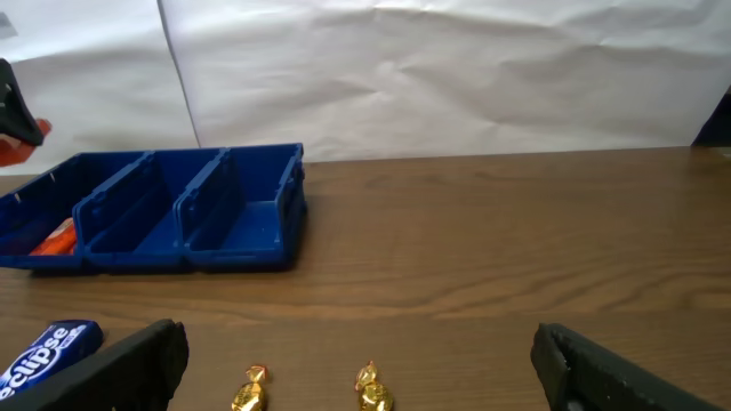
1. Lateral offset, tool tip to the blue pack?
left by 23.4 cm
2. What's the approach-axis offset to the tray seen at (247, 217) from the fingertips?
approximately 32.7 cm
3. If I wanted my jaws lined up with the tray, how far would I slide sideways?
left by 15.0 cm
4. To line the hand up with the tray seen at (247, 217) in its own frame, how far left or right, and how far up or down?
left by 15.0 cm, down by 15.5 cm
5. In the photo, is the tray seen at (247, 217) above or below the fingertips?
above
